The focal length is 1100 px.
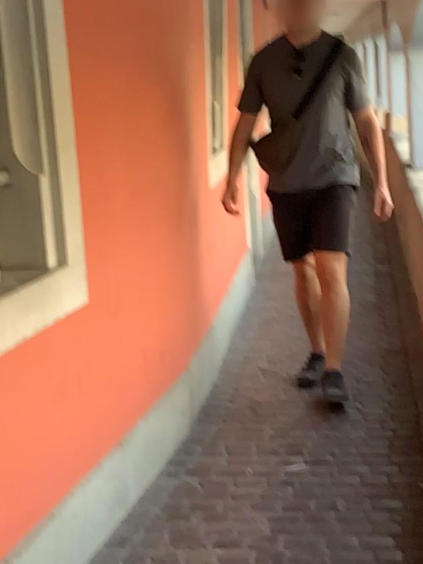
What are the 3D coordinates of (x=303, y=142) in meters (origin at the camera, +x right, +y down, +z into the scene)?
(0.38, -0.57, 4.49)

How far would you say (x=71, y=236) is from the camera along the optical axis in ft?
10.1

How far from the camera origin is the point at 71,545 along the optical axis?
3.10 meters

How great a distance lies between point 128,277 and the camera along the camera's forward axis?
3653 millimetres

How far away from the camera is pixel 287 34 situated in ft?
14.6

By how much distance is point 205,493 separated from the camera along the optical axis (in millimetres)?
3634

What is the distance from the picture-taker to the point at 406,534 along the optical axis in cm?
324

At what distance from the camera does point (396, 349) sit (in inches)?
192

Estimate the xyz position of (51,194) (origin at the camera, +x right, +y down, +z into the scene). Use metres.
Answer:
(-0.44, -0.24, 3.06)

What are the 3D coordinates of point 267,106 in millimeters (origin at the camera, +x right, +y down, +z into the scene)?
(228, -710, 4472)

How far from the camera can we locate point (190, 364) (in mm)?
4490

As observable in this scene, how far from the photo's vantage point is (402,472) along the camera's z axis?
3.74 metres
